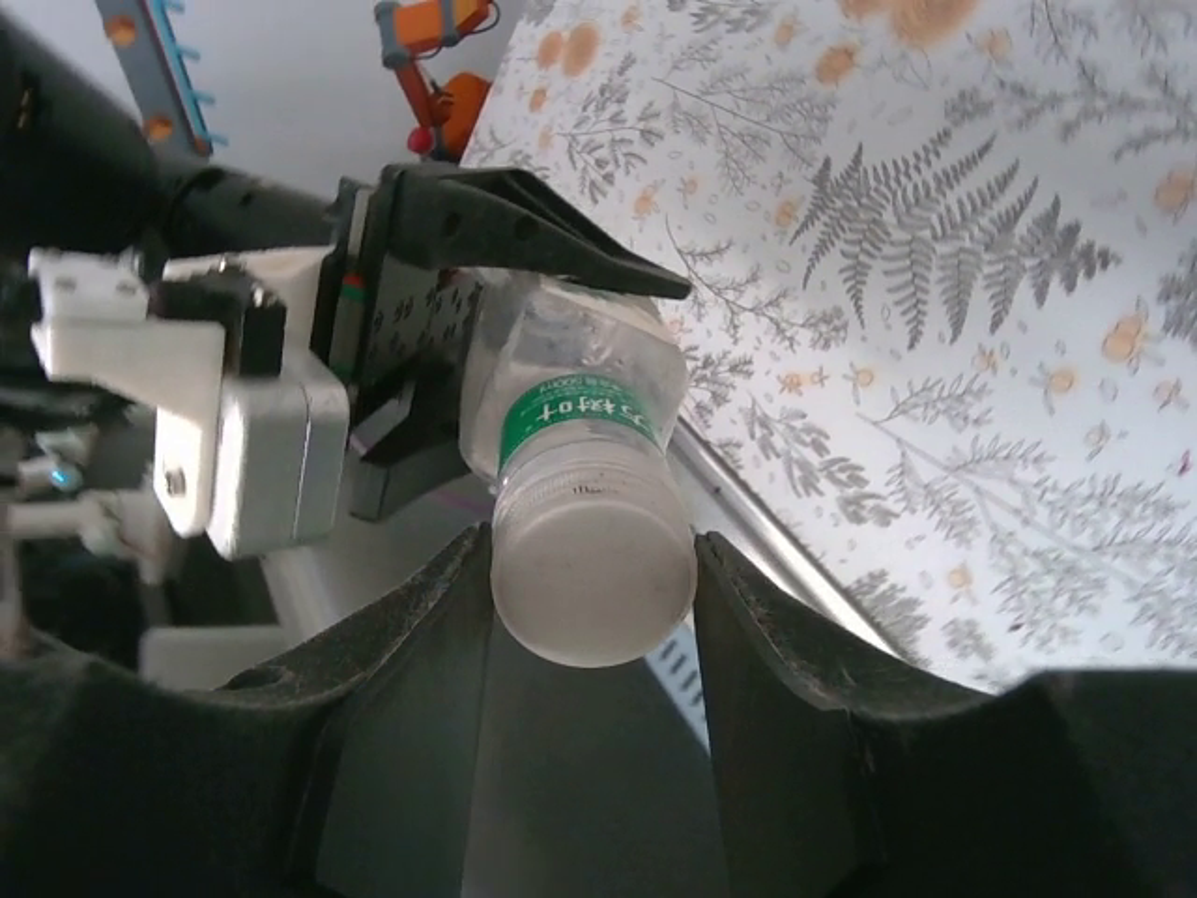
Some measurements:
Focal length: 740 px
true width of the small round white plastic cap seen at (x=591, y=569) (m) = 0.037
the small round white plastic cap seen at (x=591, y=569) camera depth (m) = 0.135
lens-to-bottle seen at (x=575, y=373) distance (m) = 0.195
